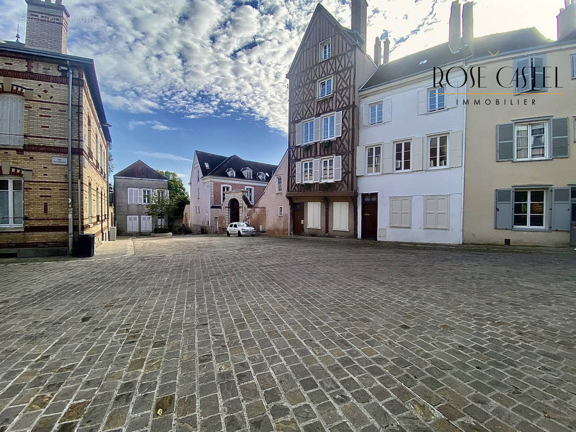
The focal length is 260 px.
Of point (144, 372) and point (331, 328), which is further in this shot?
point (331, 328)

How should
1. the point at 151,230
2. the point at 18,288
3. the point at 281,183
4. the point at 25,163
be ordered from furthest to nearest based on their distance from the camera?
the point at 151,230 → the point at 281,183 → the point at 25,163 → the point at 18,288

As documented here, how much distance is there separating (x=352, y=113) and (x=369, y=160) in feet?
11.0

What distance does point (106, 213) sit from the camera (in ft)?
65.6

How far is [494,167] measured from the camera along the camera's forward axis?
12.4m

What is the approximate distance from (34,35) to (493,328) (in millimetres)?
18516

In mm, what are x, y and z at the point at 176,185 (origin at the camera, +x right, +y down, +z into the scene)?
(-21649, -5952, 50250)

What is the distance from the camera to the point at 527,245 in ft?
37.8

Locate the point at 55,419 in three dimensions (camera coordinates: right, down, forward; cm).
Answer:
(-177, 155, 196)

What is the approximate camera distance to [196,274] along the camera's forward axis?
6887 mm

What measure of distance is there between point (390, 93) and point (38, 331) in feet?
58.3

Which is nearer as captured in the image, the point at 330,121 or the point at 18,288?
the point at 18,288

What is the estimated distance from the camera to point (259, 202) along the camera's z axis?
81.1 ft

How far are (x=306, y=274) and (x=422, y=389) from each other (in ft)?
15.1

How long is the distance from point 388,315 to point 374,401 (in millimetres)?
1961

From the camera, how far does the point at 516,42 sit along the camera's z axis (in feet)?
42.6

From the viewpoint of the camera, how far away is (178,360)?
2.74m

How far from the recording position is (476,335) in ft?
10.7

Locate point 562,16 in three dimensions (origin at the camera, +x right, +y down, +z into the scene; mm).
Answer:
(13150, -9574, 12359)

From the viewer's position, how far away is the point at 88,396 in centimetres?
222

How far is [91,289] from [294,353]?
502cm

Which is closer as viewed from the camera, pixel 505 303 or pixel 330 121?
pixel 505 303

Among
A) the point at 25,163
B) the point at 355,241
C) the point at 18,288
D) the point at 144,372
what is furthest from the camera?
the point at 355,241
